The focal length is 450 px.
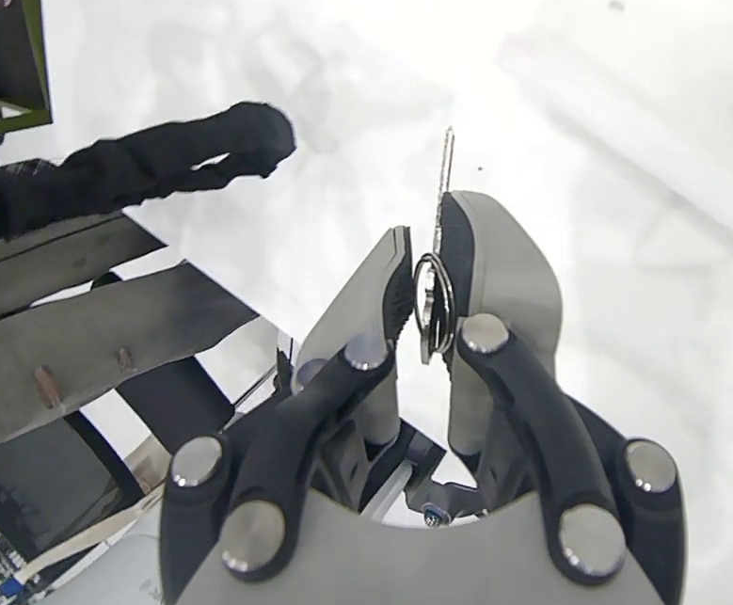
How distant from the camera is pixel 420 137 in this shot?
32.0 cm

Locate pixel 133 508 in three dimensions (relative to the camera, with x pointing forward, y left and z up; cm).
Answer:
(126.2, 57.8, -50.3)

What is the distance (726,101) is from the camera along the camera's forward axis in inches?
7.61

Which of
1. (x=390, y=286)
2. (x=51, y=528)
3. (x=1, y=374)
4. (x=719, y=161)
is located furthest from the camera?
(x=51, y=528)

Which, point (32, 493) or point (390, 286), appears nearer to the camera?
point (390, 286)

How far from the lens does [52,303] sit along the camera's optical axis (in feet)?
2.67

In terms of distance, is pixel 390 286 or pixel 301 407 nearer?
pixel 301 407

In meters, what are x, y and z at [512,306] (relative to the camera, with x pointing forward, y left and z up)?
(0.095, -0.030, -0.001)

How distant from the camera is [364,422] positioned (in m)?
0.09

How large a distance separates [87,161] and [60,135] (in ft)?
1.69

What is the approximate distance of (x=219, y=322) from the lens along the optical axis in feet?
3.09

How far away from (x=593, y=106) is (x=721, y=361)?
0.19 meters

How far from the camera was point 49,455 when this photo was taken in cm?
136.1

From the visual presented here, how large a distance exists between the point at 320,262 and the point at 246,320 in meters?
0.58

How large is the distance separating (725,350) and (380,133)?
0.29 meters

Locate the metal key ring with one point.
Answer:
(432, 308)

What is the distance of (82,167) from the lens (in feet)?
0.67

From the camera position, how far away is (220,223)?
505mm
